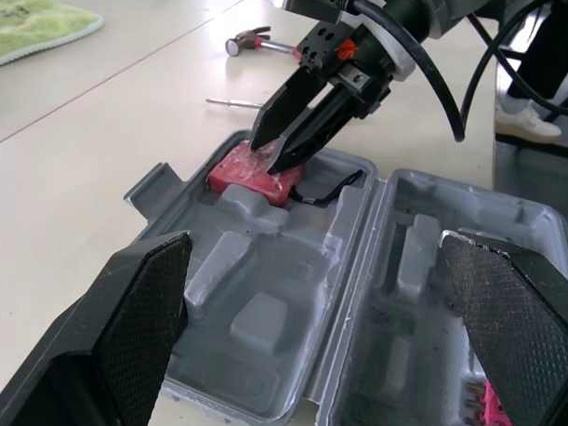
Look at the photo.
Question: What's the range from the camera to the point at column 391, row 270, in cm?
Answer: 21.6

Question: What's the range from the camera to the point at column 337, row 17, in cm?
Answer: 20.1

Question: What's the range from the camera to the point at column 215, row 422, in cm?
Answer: 16.7

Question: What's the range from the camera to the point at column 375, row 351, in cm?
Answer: 18.4

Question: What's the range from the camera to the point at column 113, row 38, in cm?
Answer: 46.1

